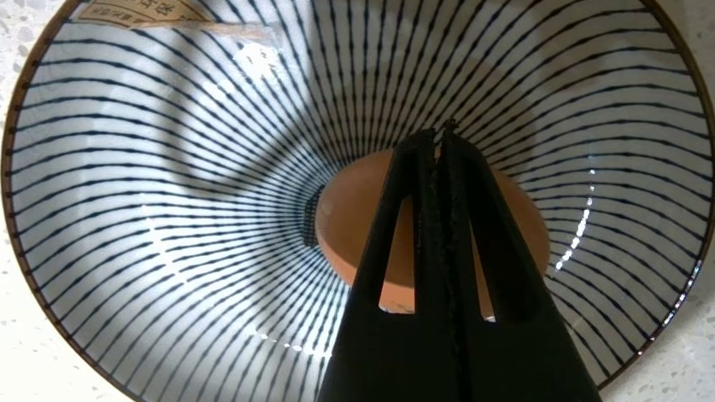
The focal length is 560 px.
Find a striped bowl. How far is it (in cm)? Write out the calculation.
Pixel: (176, 128)
Endpoints: (9, 230), (698, 79)
Size in pixels = sqrt((698 - 9)^2 + (230 - 79)^2) = 705 px
Physical size ≈ 17.6 cm
Distance from the camera = focal length * physical size / size in pixels = 560 * 17.6 / 705 = 14.0 cm
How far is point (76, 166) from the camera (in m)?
0.150
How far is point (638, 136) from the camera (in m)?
0.150
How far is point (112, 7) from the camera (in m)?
0.131
